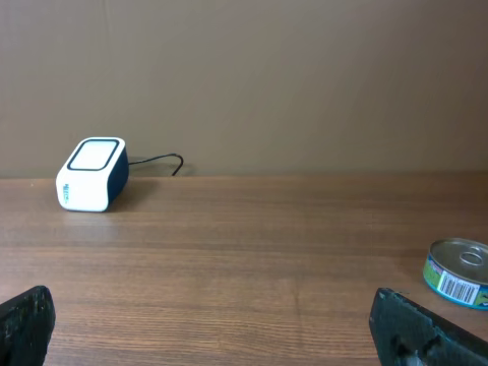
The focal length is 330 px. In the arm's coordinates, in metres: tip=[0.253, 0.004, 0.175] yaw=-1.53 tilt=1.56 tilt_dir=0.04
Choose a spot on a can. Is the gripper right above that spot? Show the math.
Can: pixel (470, 270)
Where the gripper would land: below the picture
Offset right in the picture ≈ 0.253 m
Offset up in the picture ≈ 0.191 m
Picture right, in the arm's axes = (cos(yaw), sin(yaw)) = (cos(-1.53), sin(-1.53)) = (0.041, -0.999)
Picture up, in the arm's axes = (-sin(yaw), cos(yaw)) = (0.999, 0.041)
Move = offset right × picture right + offset up × picture up = 0.253 × (0.041, -0.999) + 0.191 × (0.999, 0.041) = (0.201, -0.245) m
Goal = tip + move = (0.253, 0.004) + (0.201, -0.245) = (0.454, -0.241) m
Distance to move = √(0.201² + (-0.245)²) = 0.317 m
Lined up (within 0.02 m)? 0.317 ≥ 0.02, so no
